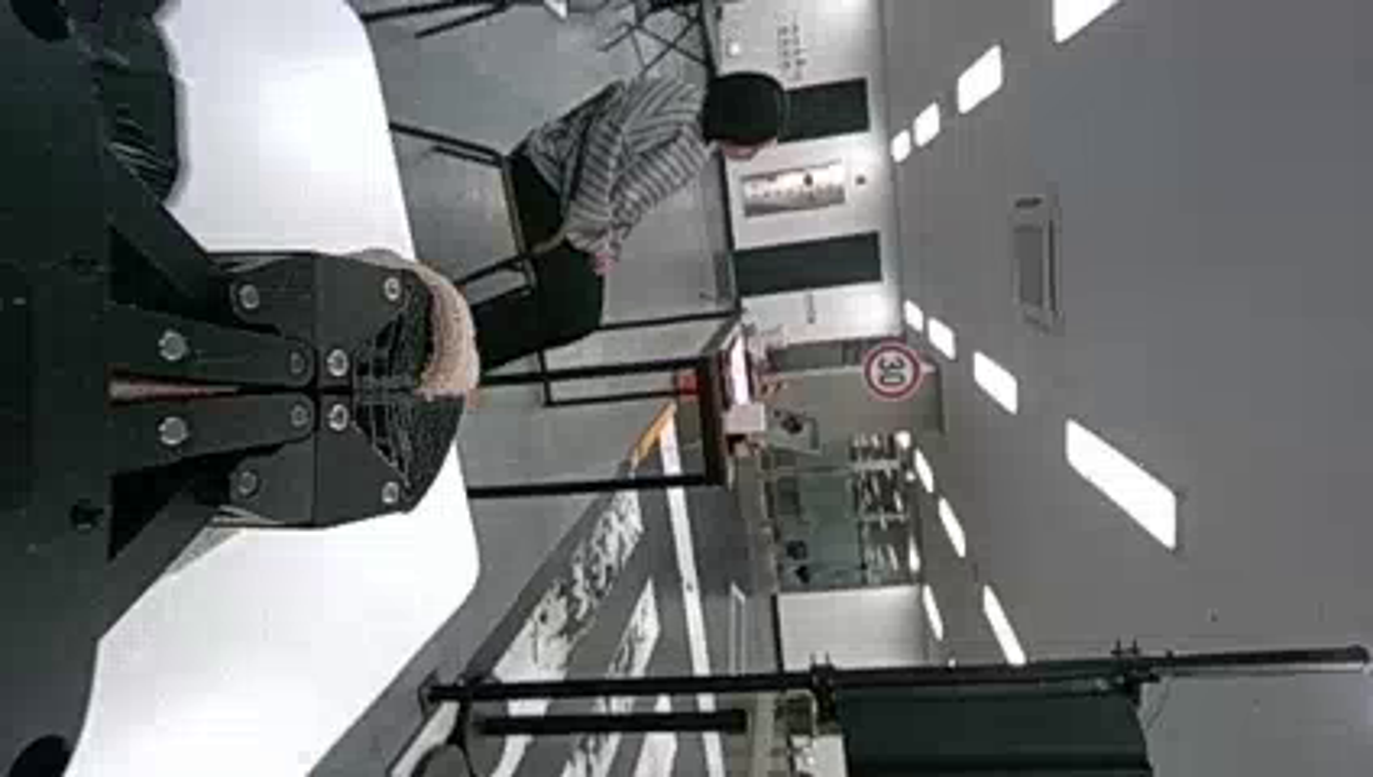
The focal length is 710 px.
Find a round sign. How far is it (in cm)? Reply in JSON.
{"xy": [895, 367], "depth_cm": 560.0}
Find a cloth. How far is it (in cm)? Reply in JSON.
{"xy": [623, 153], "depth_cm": 191.1}
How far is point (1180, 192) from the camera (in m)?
3.016
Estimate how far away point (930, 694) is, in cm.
179.9
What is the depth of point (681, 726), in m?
2.171
